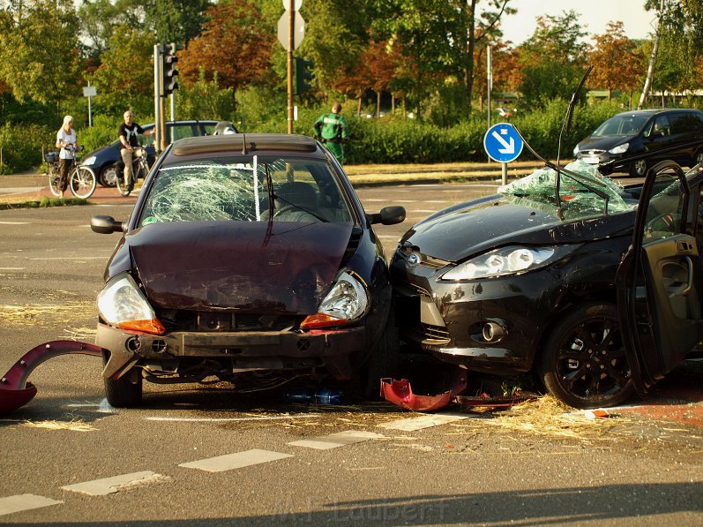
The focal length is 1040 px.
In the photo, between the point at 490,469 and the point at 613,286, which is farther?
the point at 613,286

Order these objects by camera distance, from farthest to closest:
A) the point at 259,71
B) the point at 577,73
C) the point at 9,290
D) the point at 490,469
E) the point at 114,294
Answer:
the point at 259,71 → the point at 577,73 → the point at 9,290 → the point at 114,294 → the point at 490,469

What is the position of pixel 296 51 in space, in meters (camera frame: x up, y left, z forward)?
(9.96, 2.57, 48.90)

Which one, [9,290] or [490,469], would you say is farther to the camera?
[9,290]

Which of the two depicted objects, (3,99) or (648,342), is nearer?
(648,342)

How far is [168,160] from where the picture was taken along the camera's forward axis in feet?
24.7

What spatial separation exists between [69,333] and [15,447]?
324cm

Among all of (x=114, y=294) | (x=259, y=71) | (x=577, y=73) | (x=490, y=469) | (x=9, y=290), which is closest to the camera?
(x=490, y=469)

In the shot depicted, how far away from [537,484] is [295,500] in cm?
110

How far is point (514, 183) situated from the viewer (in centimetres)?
757

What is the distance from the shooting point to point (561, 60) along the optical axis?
6059cm

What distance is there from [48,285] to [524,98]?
36345 mm

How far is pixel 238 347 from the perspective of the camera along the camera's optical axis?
561cm

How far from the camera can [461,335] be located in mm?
6013

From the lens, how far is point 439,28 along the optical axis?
43.2 metres

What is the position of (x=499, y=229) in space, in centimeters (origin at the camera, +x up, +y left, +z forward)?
(21, -91, 639)

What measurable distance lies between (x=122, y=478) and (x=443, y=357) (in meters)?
2.13

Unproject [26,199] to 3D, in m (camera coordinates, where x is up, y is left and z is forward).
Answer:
(1.45, 7.31, 23.38)

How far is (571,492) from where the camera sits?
4.53 metres

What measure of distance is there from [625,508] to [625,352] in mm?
1267

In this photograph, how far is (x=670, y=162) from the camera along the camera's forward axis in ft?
17.5

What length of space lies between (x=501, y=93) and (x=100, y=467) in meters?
71.0

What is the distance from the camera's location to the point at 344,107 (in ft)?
130
